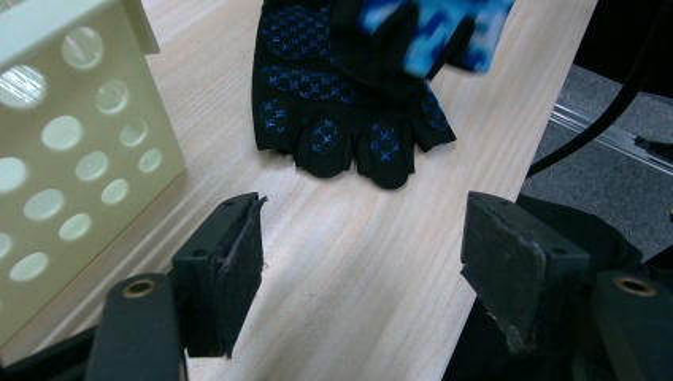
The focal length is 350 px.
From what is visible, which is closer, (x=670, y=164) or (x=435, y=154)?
(x=435, y=154)

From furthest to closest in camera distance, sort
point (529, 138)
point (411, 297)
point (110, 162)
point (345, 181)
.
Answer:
point (529, 138) > point (345, 181) > point (411, 297) > point (110, 162)

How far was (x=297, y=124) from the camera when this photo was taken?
0.494 feet

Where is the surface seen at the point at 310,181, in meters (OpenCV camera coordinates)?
(-0.011, -0.004, 0.148)

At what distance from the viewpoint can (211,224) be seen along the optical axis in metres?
0.08

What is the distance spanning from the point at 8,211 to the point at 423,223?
13.1 cm

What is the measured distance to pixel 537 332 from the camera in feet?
0.22

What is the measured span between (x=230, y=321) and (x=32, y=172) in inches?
2.45

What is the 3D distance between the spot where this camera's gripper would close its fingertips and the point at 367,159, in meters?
0.04

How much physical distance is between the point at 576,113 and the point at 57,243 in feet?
4.80

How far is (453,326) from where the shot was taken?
4.91 inches

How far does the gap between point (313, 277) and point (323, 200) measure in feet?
0.11

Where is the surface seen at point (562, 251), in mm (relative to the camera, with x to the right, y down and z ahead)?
(42, 11, 63)

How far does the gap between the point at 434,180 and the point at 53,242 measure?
0.460 feet

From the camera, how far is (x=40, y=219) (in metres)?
0.09

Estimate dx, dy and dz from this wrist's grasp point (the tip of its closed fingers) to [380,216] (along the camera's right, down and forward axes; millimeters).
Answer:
(9, 3, 30)

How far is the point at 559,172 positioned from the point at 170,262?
1.19 metres

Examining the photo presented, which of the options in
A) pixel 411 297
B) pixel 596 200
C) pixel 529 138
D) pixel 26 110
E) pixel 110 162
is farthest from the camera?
pixel 596 200

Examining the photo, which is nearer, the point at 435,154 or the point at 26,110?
the point at 26,110

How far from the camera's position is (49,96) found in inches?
3.00

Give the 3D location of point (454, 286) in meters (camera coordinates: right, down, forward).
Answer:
(0.045, 0.037, 0.132)

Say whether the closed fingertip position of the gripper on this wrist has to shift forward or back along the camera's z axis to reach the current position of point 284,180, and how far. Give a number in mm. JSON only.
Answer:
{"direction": "forward", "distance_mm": 33}

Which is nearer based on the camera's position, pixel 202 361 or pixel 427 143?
pixel 202 361

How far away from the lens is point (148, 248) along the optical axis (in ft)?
0.41

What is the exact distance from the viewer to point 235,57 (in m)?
0.18

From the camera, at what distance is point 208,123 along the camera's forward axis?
15.8 centimetres

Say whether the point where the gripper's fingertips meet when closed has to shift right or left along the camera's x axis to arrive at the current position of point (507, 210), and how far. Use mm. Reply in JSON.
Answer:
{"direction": "right", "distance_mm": 30}
